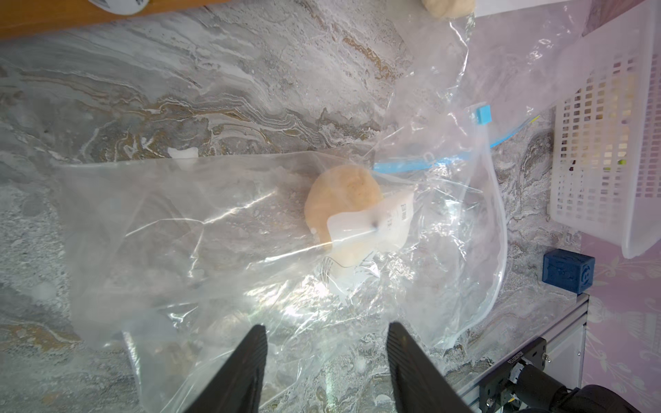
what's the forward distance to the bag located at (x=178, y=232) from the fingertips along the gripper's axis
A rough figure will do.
Roughly 4 inches ahead of the tips.
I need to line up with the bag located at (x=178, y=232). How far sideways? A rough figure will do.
5 inches to the left, approximately.
